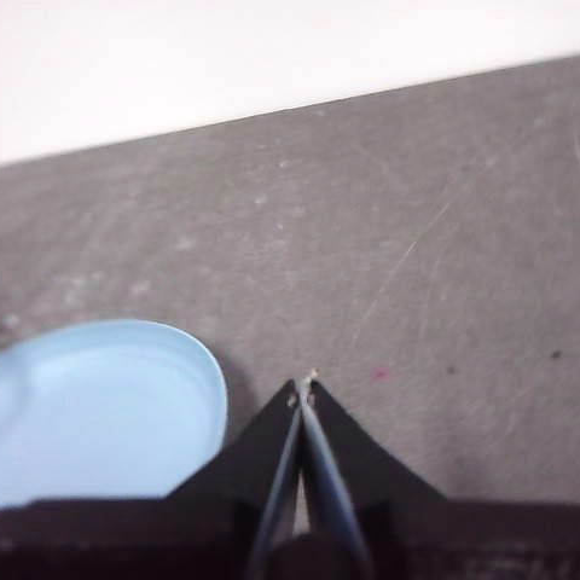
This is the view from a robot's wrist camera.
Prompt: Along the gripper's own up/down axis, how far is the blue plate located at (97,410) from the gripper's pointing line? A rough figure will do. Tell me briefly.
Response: A correction of 4 inches down.

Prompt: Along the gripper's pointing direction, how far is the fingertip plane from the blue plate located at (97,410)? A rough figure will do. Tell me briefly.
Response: 6 inches ahead.

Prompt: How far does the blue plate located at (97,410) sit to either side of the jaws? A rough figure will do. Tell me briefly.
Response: Roughly 5 inches left.

